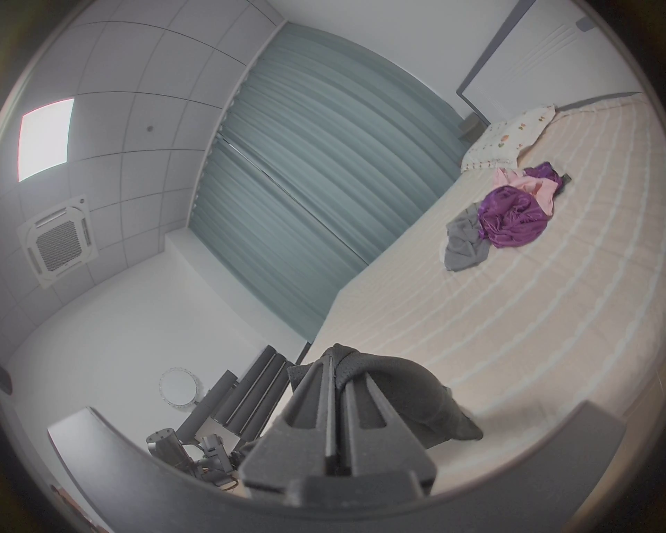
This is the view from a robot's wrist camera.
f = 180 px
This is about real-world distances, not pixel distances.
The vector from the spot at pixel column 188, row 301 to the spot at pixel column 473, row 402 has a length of 3.2 meters.
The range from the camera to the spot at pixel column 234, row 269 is 2.6 meters.
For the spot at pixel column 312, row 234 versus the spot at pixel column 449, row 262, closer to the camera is the spot at pixel column 449, row 262.
